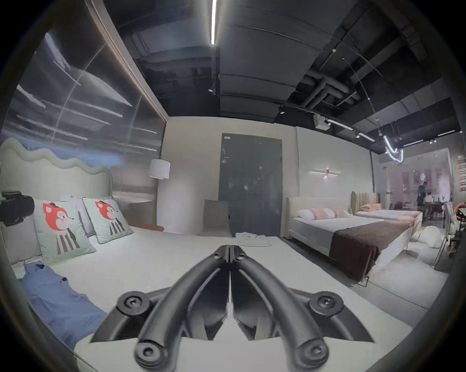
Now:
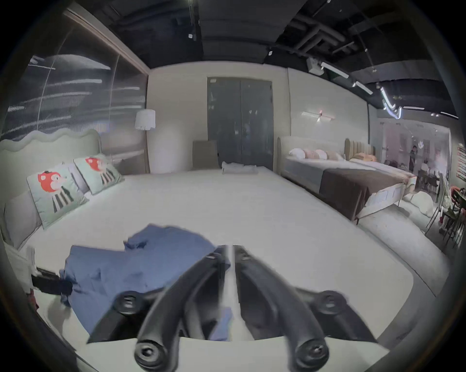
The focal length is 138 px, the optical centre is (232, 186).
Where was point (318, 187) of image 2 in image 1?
[328, 250]
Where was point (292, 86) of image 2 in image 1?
[300, 145]
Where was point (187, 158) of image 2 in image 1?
[195, 212]
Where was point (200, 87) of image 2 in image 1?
[215, 143]
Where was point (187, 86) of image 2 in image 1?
[202, 140]
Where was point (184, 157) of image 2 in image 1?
[192, 211]
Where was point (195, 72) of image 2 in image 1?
[211, 126]
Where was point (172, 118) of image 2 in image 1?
[185, 171]
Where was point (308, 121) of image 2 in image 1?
[316, 179]
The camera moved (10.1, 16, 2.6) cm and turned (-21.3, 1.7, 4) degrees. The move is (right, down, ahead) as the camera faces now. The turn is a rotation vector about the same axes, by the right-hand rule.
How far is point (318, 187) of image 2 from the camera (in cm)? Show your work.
In image 1: (328, 250)
Lens distortion: too large to triangulate
Depth by eye ≈ 166.5 cm
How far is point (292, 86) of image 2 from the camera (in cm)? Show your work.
In image 1: (300, 145)
Lens distortion: too large to triangulate
Depth by eye ≈ 253.1 cm
